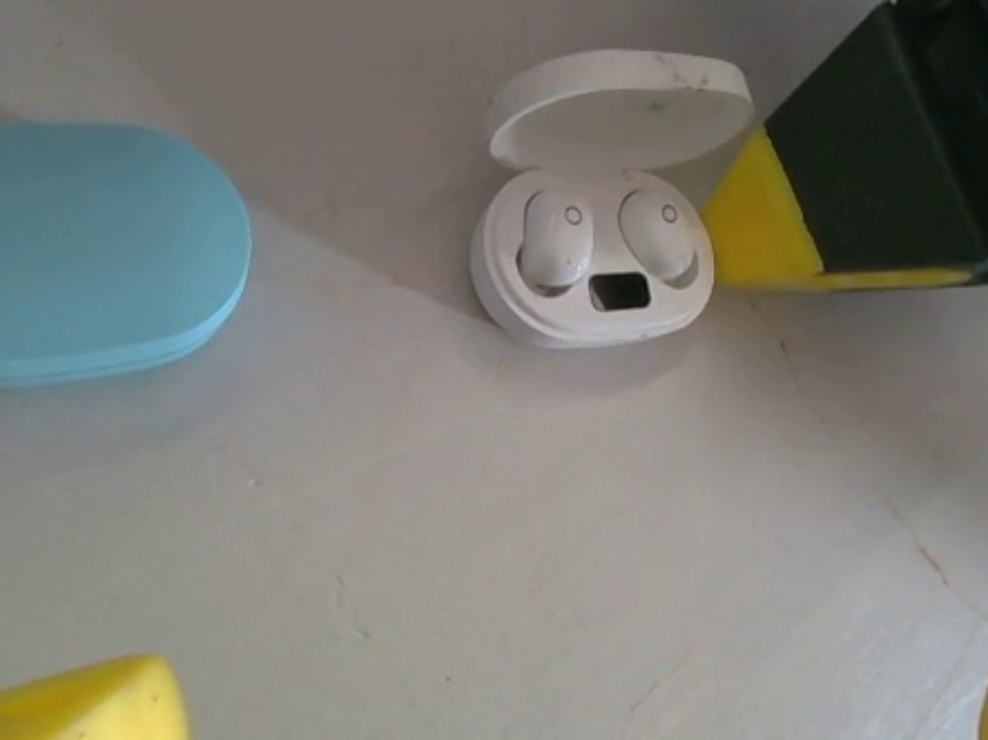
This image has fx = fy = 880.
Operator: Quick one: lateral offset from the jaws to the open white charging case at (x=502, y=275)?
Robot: Left 16 millimeters.
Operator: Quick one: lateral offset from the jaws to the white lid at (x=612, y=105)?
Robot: Right 7 millimeters.
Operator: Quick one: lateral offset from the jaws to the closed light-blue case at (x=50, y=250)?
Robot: Left 83 millimeters.
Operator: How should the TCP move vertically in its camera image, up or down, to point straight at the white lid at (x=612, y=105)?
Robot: Up.
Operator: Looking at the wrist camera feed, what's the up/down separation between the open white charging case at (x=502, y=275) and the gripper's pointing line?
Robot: Up 9 millimeters.
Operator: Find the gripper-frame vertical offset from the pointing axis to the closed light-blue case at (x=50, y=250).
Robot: Up 30 millimeters.
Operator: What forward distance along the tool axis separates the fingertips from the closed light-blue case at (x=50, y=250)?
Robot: Around 62 millimeters.
